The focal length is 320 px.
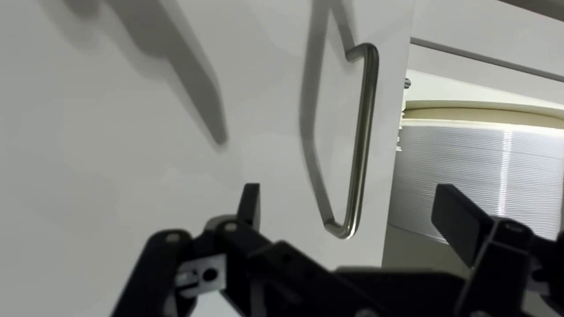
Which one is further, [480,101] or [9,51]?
[480,101]

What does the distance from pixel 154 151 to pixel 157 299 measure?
0.356 ft

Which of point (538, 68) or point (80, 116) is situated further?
point (538, 68)

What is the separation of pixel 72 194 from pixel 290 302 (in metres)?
0.142

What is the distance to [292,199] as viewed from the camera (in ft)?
0.637

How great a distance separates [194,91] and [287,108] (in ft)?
0.174

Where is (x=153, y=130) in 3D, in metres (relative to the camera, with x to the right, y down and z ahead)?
(-0.071, -0.016, 0.175)

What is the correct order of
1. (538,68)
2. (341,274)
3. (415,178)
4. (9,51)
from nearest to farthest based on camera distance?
(341,274) < (9,51) < (538,68) < (415,178)

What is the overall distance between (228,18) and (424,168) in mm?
282

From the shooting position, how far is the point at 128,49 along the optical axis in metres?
0.169

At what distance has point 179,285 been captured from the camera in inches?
3.73

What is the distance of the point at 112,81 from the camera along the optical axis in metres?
0.168

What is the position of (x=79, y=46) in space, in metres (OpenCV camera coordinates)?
(-0.104, -0.058, 0.164)

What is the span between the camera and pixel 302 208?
0.195 metres

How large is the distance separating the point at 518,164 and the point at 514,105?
88mm

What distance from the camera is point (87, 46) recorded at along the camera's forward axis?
0.540 ft

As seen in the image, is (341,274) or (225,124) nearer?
(341,274)

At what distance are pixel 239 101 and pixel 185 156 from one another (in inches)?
1.69

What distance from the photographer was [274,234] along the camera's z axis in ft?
0.634

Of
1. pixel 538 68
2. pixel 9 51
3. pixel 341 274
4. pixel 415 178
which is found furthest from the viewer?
pixel 415 178

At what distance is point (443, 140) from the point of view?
0.357 m

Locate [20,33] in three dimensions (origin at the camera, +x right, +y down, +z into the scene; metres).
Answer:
(-0.128, -0.062, 0.157)

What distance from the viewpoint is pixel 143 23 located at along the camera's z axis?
0.170 metres
